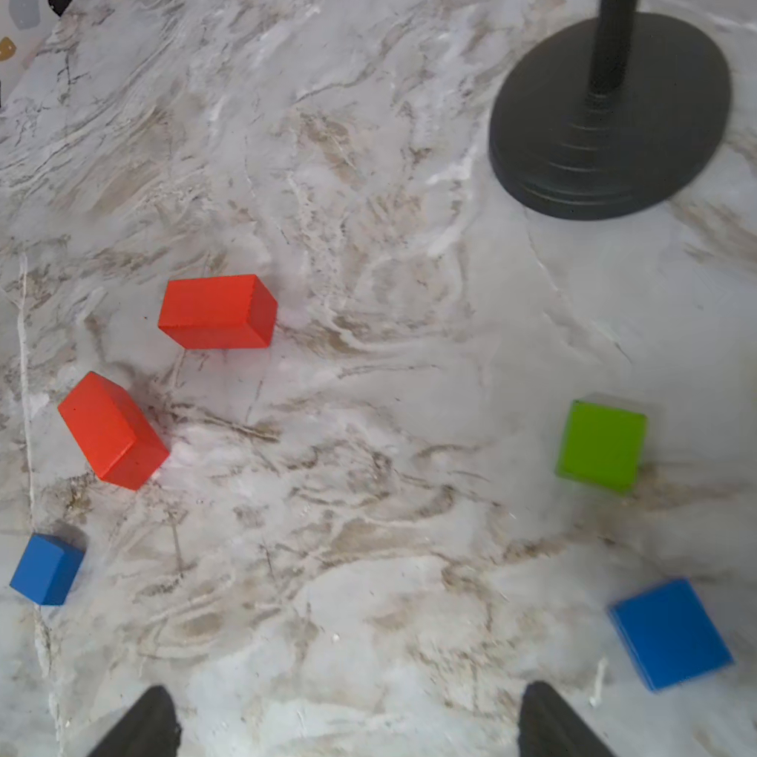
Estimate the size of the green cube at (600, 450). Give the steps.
True span ≈ 3.2 cm
Edges: (593, 484), (610, 407)
Span in the image = sqrt((610 - 593)^2 + (484 - 407)^2) = 79 px
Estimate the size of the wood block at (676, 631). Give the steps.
True span ≈ 3.0 cm
Edges: (630, 655), (708, 616)
Span in the image = sqrt((708 - 630)^2 + (655 - 616)^2) = 87 px
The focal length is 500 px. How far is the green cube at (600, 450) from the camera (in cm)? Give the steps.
Distance from the camera = focal length * true span / span in the image = 500 * 3.2 / 79 = 20.3 cm
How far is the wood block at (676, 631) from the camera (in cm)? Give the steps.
Distance from the camera = focal length * true span / span in the image = 500 * 3.0 / 87 = 17.2 cm
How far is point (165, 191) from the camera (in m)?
0.366
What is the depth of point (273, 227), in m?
0.323
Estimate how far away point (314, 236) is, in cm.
31.0
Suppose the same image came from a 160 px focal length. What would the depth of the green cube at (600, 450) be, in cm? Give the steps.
Distance from the camera = focal length * true span / span in the image = 160 * 3.2 / 79 = 6.5 cm
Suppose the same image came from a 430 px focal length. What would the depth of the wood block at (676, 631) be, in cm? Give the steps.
Distance from the camera = focal length * true span / span in the image = 430 * 3.0 / 87 = 14.8 cm
